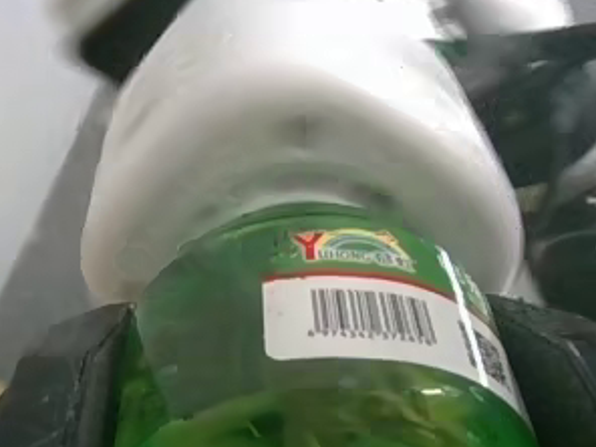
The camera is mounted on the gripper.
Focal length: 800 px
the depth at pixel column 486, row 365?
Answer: roughly 7.4 cm
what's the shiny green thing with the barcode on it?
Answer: it looks like a sealed, see-through green food package with a printed label.
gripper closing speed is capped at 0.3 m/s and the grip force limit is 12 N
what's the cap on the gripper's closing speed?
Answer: 0.3 m/s
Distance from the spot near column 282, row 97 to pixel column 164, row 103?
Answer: roughly 1.7 cm
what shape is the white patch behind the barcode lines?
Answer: roughly a curved rectangle
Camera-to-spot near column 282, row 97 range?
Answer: roughly 9.2 cm
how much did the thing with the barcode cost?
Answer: can't tell from the photo
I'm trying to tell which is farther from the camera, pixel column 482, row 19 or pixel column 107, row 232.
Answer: pixel column 482, row 19
